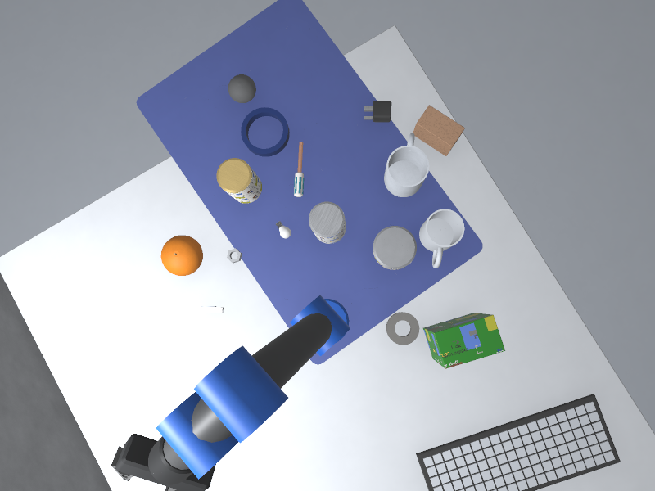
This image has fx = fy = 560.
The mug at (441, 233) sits 112 cm from the camera.
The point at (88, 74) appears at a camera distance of 214 cm.
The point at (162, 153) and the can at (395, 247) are 129 cm apart.
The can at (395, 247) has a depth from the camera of 110 cm.
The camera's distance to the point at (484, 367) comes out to 110 cm.
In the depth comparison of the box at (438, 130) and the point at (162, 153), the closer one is the box at (438, 130).
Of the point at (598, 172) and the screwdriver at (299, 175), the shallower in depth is the screwdriver at (299, 175).
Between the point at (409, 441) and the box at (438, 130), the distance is 60 cm.
